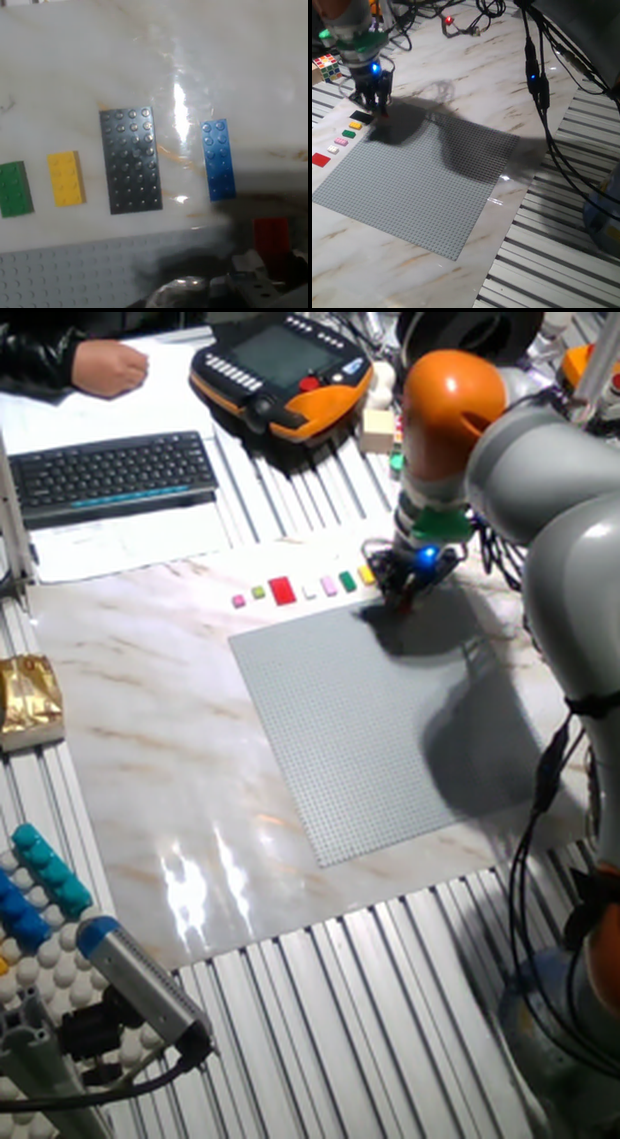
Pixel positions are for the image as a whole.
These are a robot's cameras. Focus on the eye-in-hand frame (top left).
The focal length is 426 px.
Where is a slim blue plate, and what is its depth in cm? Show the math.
Position in the image: (218, 158)
Edges: (213, 120), (223, 198)
Size in the image = sqrt((223 - 213)**2 + (198 - 120)**2) = 79 px
Actual size ~ 4.8 cm
Depth = focal length * actual size / size in the image = 426 * 4.8 / 79 = 25.9 cm
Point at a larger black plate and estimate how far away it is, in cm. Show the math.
Position in the image: (131, 161)
Edges: (125, 109), (136, 212)
Size in the image = sqrt((136 - 125)**2 + (212 - 109)**2) = 104 px
Actual size ~ 6.3 cm
Depth = focal length * actual size / size in the image = 426 * 6.3 / 104 = 25.8 cm
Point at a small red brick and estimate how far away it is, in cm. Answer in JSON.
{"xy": [271, 235], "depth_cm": 21.2}
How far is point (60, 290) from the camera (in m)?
0.265
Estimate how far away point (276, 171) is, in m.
0.264
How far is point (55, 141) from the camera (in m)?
0.261
